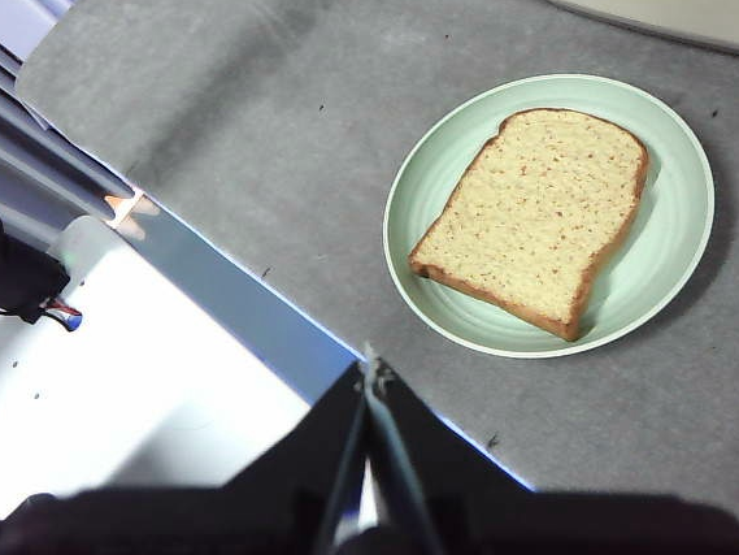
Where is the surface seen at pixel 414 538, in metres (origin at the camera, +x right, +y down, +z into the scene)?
(0.006, 0.036, 0.083)

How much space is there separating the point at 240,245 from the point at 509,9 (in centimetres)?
28.9

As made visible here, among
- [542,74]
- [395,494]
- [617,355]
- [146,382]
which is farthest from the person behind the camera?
[146,382]

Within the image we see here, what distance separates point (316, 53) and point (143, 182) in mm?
206

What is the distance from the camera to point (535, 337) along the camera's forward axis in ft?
1.141

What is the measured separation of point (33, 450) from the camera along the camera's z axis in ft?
1.590

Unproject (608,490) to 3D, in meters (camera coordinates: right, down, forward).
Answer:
(0.126, 0.113, 0.314)

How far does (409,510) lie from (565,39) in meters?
0.430

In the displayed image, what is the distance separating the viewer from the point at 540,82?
1.303 feet

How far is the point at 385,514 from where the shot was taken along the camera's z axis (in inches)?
4.19

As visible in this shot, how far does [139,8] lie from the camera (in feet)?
2.264

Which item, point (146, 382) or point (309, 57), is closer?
point (146, 382)

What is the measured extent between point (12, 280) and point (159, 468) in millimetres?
204

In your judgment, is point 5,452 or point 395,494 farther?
point 5,452

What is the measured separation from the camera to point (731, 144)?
1.168 ft

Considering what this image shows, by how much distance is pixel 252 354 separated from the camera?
0.441 m

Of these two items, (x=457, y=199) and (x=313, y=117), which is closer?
(x=457, y=199)

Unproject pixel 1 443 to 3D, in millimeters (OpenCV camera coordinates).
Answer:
(-311, 141, 501)

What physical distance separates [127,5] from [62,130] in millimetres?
180

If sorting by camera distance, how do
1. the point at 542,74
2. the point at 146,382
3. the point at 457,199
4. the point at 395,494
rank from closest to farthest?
the point at 395,494 → the point at 457,199 → the point at 542,74 → the point at 146,382

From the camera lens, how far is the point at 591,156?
0.367 metres

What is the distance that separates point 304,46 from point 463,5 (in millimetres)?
153

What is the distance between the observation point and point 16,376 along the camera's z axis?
0.524m
